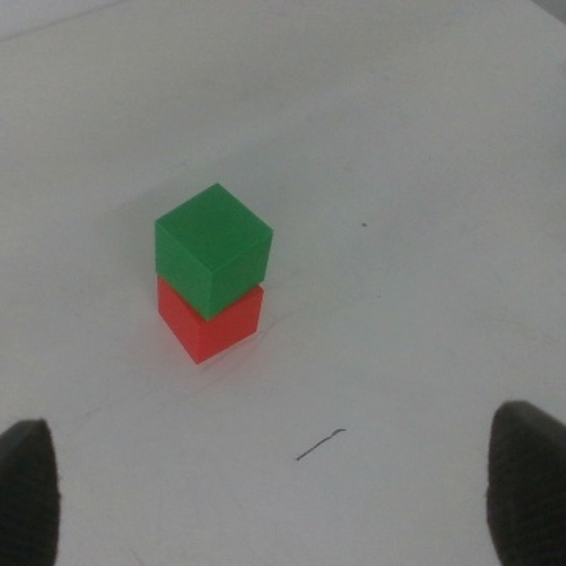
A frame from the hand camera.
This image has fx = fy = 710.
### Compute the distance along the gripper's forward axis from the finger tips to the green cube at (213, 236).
29.6 cm

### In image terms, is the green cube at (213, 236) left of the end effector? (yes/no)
Yes

